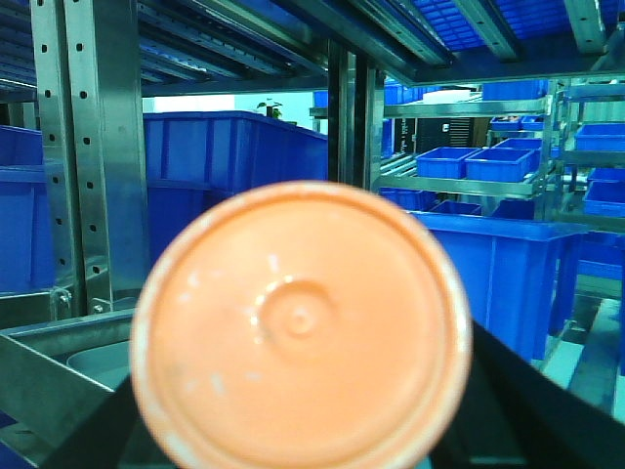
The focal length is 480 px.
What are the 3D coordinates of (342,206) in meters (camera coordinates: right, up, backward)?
(0.006, 0.002, -0.087)

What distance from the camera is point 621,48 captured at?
34.25 inches

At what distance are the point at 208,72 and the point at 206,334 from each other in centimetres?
110.2

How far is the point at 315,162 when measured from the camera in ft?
3.41

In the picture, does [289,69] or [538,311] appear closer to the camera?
[538,311]

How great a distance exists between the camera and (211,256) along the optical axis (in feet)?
0.28

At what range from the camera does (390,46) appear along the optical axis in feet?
2.99

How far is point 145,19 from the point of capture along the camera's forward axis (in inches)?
31.52

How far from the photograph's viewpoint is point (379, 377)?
7.7 centimetres

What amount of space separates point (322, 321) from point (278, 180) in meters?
0.88

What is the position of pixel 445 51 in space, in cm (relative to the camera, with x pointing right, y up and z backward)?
(26.7, 33.3, -96.1)

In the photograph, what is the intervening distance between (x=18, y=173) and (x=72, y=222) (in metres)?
0.14

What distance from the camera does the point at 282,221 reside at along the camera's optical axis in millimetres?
87

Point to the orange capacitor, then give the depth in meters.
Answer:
(298, 327), 0.081 meters

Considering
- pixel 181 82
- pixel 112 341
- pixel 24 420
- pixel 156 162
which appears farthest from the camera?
pixel 181 82

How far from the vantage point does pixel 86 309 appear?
0.59 metres

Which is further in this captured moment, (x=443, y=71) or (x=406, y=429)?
(x=443, y=71)

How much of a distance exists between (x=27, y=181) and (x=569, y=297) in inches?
30.67
